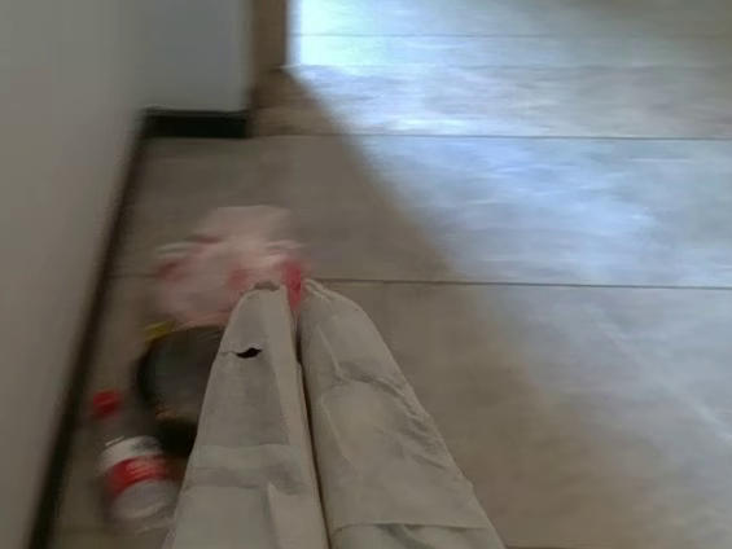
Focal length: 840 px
Estimate the camera's range to the bottle at [130, 475]. I need it in feet. A rough figure will do. Write numbers in words. Answer: three feet
From the camera's point of view, is the surface at [687, 174] or the surface at [53, 212] farther away? Answer: the surface at [687, 174]
I'd like the distance from the camera to the surface at [397, 87]. I need it in feet. A rough figure will do. Write numbers in words. Answer: five feet
Work out how far the surface at [483, 237] is from the camera's viewpoint. I need it in feet. A rough figure will do. Write numbers in words. Answer: four feet
How far off is the surface at [698, 235] from whoever took this picture? I need it in feet. A rough figure will do. Write numbers in words. Answer: four feet
Can you tell how far the surface at [158, 126] is from the camera? I need it in feet. A rough figure will do. Write numbers in words. Answer: five feet
Range to the surface at [487, 223]? I need it in feet. A rough figure will do. Write numbers in words. Answer: four feet
